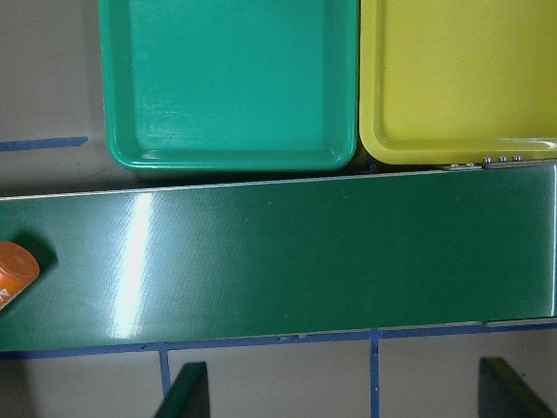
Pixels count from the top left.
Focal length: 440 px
How should I move, left or right, to get my gripper in line with the orange cylinder? With the gripper as reference, the orange cylinder sits to the left.
Compute the depth of the orange cylinder in camera coordinates. Answer in cm. A rough figure will do. The depth of the orange cylinder is 40 cm.
